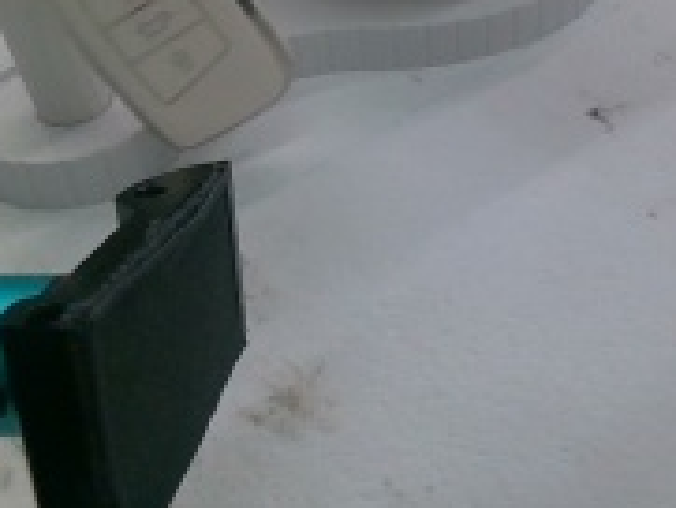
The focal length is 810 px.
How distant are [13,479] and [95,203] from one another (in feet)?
0.26

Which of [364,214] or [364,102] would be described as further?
[364,102]

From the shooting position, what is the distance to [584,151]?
0.22 meters

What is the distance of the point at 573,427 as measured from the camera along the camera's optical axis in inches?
6.46

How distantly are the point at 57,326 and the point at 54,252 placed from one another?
151mm

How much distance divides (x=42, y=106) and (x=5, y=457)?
0.318 feet

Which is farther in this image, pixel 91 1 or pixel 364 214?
pixel 364 214

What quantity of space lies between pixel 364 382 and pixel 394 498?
1.09 inches

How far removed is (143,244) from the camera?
8.6 centimetres

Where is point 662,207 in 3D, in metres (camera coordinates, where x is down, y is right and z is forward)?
(-0.012, 0.086, 0.205)

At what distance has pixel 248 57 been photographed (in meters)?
0.21

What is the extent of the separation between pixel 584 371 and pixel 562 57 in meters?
0.12

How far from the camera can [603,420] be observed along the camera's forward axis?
0.540ft

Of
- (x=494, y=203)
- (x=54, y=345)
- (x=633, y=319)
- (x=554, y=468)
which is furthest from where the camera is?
(x=494, y=203)

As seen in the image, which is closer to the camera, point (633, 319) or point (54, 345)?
point (54, 345)

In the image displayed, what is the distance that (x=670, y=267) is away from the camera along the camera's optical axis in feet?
0.63

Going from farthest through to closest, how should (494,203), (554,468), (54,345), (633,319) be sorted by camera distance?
(494,203) → (633,319) → (554,468) → (54,345)

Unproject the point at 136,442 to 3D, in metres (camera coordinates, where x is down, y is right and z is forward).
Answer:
(0.018, -0.018, 0.081)

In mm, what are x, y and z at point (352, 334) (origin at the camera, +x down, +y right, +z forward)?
(18, 4, 188)

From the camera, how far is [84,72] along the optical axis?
22.6 cm

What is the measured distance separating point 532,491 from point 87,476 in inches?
4.06

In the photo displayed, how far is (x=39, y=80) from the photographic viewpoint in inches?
8.80

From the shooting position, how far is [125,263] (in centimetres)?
8.2
